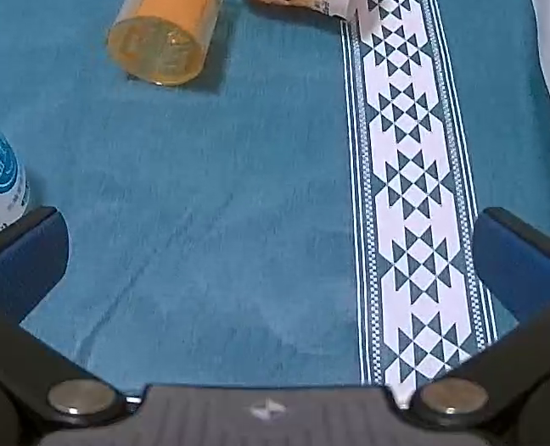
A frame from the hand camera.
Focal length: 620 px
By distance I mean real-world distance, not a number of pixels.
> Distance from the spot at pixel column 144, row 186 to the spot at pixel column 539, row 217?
227 mm
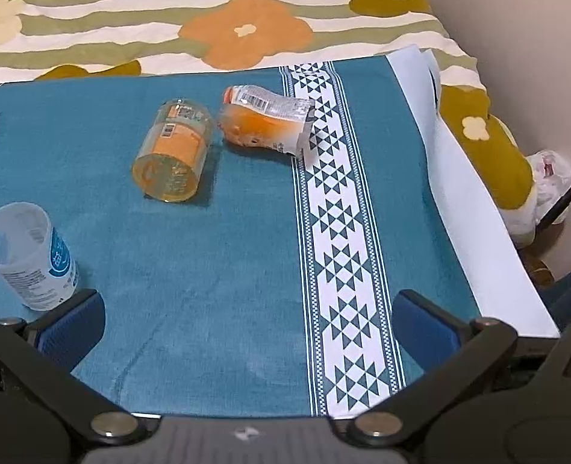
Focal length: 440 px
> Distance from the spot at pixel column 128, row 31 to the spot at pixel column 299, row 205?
733 mm
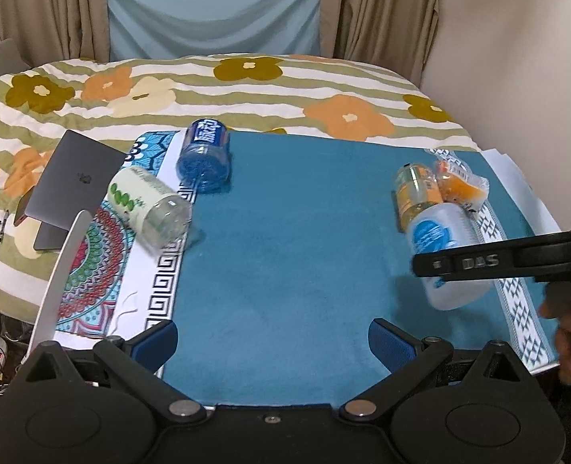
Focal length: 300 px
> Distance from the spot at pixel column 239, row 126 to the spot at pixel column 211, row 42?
940 mm
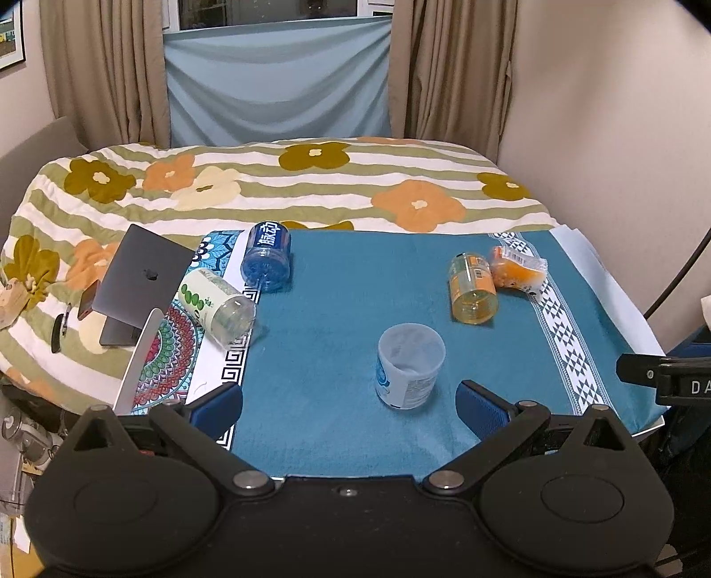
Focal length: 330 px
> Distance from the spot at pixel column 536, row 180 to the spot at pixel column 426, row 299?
1131 mm
